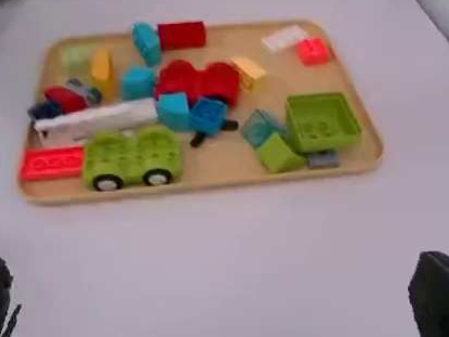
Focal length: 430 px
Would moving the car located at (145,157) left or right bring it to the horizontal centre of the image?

right

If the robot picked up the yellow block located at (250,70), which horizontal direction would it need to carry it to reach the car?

left

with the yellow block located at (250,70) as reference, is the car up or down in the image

down

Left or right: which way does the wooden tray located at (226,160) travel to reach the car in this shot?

left

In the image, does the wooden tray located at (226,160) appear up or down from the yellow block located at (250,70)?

down

